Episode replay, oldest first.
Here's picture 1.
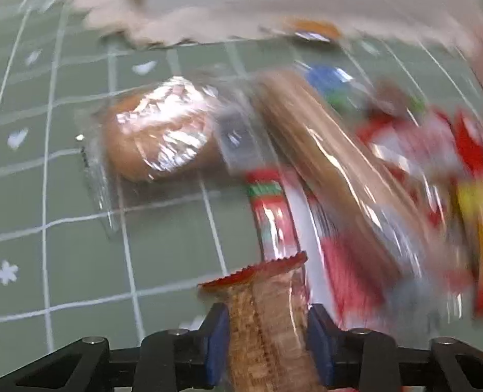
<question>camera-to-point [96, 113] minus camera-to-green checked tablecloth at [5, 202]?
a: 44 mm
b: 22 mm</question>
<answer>a</answer>
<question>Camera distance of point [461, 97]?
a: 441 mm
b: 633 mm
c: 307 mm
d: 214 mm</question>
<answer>c</answer>
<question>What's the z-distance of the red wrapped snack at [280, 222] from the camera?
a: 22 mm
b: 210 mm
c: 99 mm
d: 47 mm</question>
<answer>b</answer>
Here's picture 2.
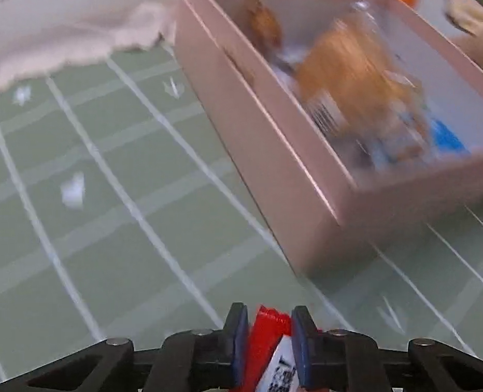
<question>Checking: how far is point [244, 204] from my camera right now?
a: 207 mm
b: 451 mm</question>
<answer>a</answer>
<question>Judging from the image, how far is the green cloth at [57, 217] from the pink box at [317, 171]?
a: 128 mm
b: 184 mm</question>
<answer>a</answer>
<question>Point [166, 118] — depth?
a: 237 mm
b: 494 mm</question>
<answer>a</answer>
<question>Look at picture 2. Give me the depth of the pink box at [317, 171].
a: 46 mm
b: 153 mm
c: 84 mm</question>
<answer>b</answer>
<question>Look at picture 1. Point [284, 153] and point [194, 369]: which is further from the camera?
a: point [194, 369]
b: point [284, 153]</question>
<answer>b</answer>
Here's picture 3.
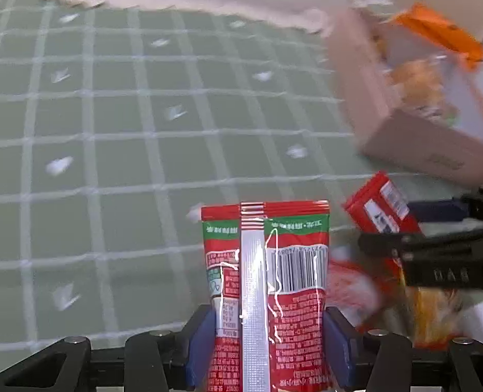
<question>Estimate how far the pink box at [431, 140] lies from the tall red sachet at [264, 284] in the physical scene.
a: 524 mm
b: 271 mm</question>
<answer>b</answer>
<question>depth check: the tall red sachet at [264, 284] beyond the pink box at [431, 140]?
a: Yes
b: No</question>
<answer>b</answer>
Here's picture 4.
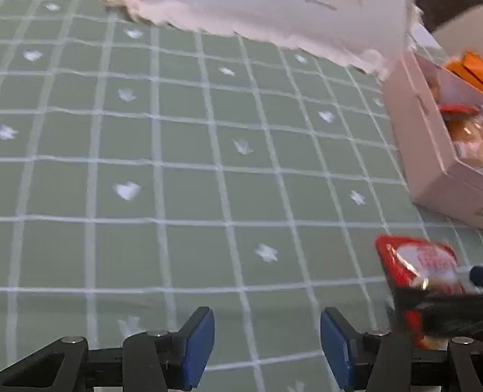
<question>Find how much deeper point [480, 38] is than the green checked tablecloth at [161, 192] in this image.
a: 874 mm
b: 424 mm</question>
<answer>a</answer>
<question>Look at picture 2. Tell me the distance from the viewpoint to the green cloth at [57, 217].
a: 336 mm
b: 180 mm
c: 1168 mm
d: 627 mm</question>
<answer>b</answer>
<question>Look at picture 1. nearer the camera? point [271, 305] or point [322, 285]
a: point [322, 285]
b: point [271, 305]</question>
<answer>b</answer>
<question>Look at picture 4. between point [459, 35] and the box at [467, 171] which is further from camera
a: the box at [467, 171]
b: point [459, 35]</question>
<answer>b</answer>
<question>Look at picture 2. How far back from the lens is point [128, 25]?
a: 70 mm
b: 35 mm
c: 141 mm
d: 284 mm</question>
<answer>d</answer>
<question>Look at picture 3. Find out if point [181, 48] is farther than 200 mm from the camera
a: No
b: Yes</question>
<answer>b</answer>
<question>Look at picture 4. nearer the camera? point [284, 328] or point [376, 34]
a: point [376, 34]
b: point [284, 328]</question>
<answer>b</answer>
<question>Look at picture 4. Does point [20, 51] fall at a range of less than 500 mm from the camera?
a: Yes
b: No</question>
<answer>a</answer>
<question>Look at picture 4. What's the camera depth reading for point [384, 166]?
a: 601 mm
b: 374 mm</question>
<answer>b</answer>
